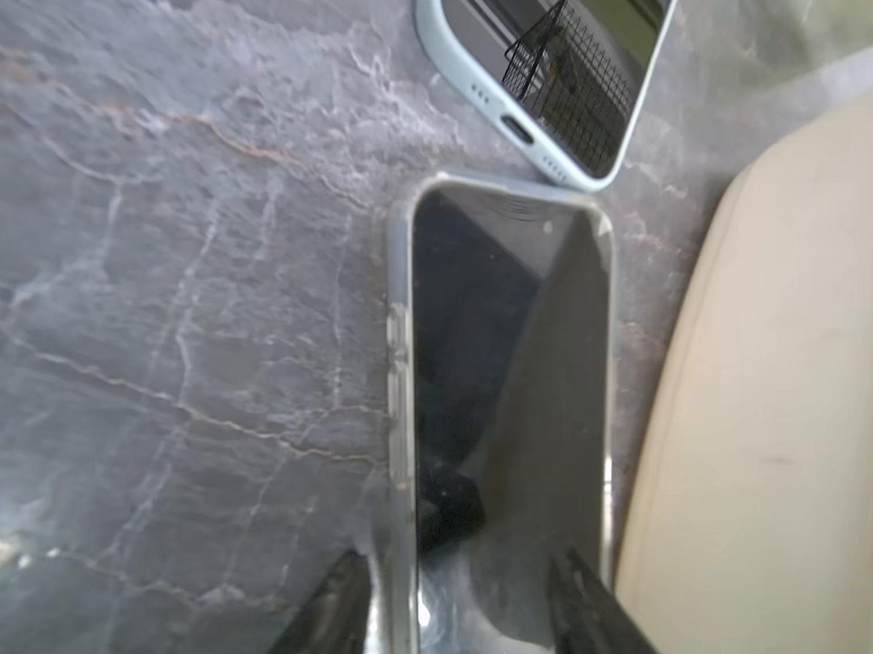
Prompt: Up or down from the gripper's aim in the wrist cam: how far to the phone @ column 502, row 280 (meters)? Positive means down.
Response: -0.056

Prompt: Looking at the image, does the phone @ column 502, row 280 sit to the right of the end effector? Return a boolean.
Response: true

Prompt: If the gripper moves 0.02 meters in the direction it points, is it still short of the phone @ column 502, row 280, or not? Return a boolean.
Response: true

